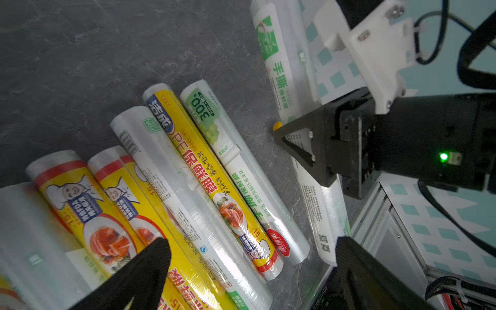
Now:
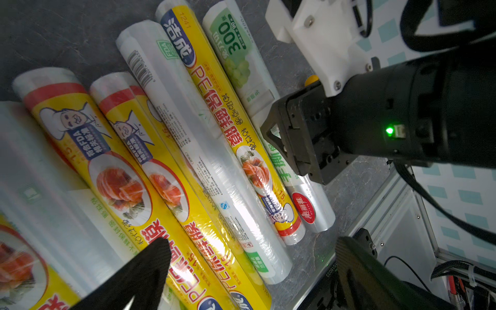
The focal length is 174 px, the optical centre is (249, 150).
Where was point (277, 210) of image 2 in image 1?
[253, 247]
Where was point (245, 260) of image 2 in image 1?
[227, 300]
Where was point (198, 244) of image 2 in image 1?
[181, 289]
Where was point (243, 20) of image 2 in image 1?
[211, 93]
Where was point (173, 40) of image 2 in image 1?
[156, 115]
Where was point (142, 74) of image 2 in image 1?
[130, 146]
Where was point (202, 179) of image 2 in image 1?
[183, 227]
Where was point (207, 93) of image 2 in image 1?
[185, 153]
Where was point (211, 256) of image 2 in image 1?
[194, 300]
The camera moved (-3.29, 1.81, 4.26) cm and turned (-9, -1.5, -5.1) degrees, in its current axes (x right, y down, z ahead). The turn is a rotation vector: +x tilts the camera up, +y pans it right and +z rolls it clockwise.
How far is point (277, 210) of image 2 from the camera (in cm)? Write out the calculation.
In image 1: (253, 247)
Lens distortion: small, but non-square pixels can throw off triangulation
Depth ≈ 22.2 cm
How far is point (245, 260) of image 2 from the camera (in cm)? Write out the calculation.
In image 1: (227, 300)
Lens distortion: small, but non-square pixels can throw off triangulation
Depth ≈ 21.0 cm
